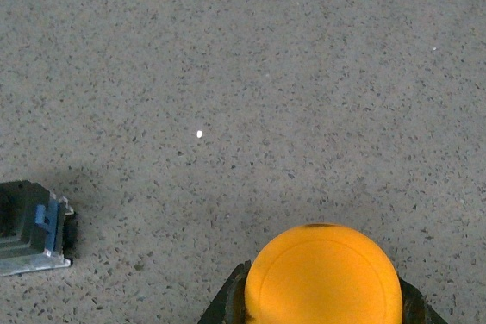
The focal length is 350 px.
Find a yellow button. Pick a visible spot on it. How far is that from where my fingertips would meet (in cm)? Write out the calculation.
Where the fingertips would meet: at (305, 269), depth: about 10.2 cm
Yellow button: at (324, 297), depth: about 7.8 cm
Forward = object depth - fingertip depth = 7.8 - 10.2 = -2.4 cm
Right of the fingertips: about 0.2 cm
Down from the fingertips: about 0.2 cm
Distance = sqrt(forward^2 + right^2 + down^2) = sqrt((-2.4)^2 + 0.2^2 + 0.2^2) = 2.4 cm
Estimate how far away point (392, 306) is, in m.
0.08
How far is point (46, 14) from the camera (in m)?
0.24
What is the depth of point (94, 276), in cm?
15.8
